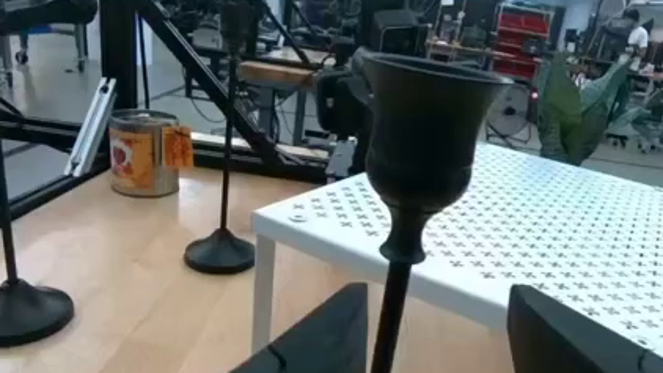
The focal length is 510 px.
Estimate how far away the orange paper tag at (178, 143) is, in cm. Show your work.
Real span ≈ 4.8 cm
Endpoints: (178, 126), (178, 167)
Span in the image = 167 − 126 = 41 px
Depth = focal length × real span ÷ span in the image = 510 × 4.8 ÷ 41 = 59.7 cm
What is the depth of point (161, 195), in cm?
61.1
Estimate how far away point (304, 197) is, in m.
0.297
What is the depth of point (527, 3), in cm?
370.7
